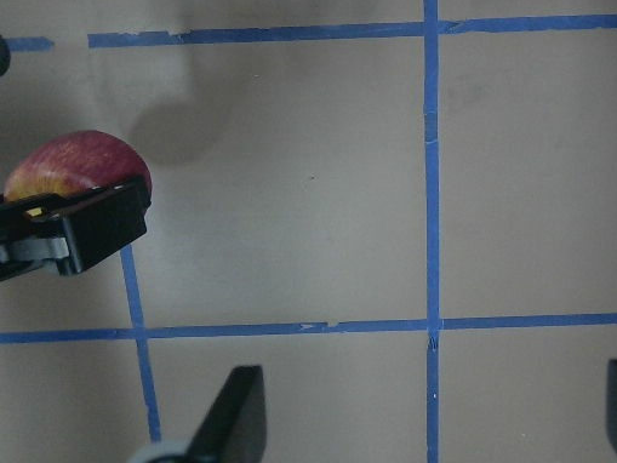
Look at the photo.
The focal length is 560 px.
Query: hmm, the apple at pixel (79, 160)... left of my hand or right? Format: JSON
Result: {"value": "left"}
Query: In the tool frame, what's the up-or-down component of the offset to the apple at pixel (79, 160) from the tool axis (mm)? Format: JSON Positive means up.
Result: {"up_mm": 45}
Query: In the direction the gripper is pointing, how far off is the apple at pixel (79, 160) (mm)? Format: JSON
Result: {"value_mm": 177}
